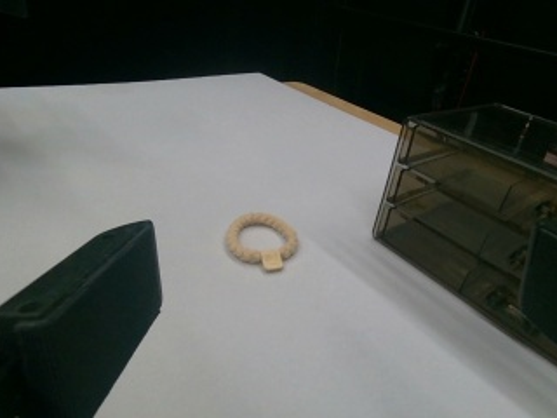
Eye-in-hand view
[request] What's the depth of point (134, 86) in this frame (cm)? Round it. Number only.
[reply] 59
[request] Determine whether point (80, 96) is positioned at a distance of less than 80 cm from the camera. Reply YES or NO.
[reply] YES.
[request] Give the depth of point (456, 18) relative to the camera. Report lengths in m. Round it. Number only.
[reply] 1.76
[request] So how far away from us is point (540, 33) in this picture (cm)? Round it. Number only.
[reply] 147
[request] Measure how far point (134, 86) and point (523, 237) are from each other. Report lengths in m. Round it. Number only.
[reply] 0.56
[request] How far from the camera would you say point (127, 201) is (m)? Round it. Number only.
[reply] 0.32
